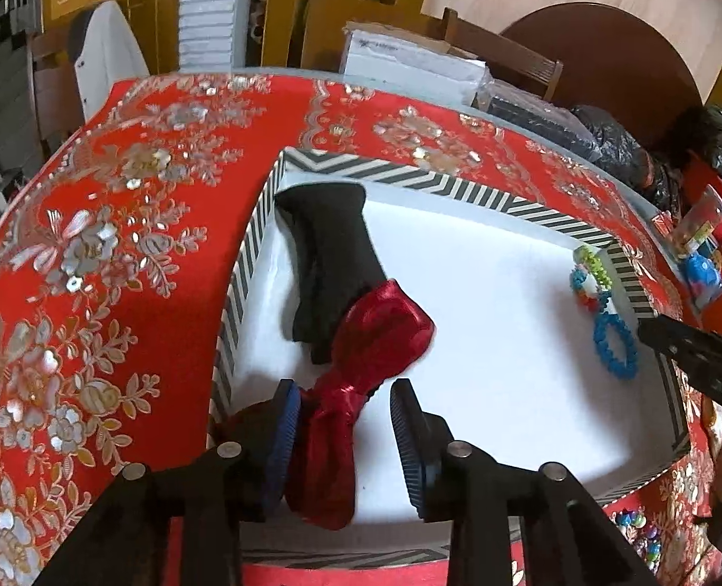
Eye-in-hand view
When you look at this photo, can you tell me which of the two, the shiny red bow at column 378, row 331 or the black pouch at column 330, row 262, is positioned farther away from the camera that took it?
The black pouch, it's more distant.
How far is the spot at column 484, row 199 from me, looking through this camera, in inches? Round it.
Estimated at 9 in.
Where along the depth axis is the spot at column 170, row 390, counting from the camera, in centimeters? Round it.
13 cm.
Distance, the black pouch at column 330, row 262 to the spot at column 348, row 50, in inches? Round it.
The distance is about 21 in.
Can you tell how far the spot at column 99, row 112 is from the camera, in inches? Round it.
About 11 in from the camera.
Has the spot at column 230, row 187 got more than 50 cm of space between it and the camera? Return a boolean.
false
